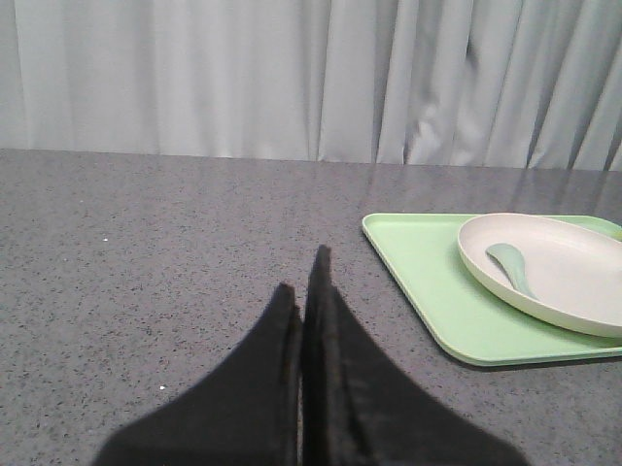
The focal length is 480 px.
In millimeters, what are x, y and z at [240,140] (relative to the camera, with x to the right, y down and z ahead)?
(-119, -119, 795)

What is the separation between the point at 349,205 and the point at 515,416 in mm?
372

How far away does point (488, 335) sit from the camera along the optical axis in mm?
426

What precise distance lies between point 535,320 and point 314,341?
0.422 meters

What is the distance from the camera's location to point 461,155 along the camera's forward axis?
0.899 m

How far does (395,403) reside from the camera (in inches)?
2.64

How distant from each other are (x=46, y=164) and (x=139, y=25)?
9.37 inches

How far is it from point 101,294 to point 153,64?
1.366ft

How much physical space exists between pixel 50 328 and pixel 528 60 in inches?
32.56

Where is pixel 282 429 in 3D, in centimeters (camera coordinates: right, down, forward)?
(-0.4, 2.8, 6.0)

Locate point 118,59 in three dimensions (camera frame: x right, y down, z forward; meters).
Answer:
(-0.282, -0.221, 0.699)

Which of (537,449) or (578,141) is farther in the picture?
(578,141)

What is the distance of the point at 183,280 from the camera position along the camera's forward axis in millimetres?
456

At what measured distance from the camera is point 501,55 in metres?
0.826

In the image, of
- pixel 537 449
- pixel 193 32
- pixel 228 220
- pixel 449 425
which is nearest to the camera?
pixel 449 425

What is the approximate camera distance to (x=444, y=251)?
1.857ft

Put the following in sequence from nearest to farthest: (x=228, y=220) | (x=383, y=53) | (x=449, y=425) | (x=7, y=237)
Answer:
(x=449, y=425) → (x=7, y=237) → (x=228, y=220) → (x=383, y=53)

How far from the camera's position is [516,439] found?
12.88 inches

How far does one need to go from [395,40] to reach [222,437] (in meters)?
0.789

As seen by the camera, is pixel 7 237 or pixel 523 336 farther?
pixel 7 237

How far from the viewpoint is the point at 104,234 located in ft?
1.705

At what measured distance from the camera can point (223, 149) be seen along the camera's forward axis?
2.610ft

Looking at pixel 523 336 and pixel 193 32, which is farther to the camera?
pixel 193 32
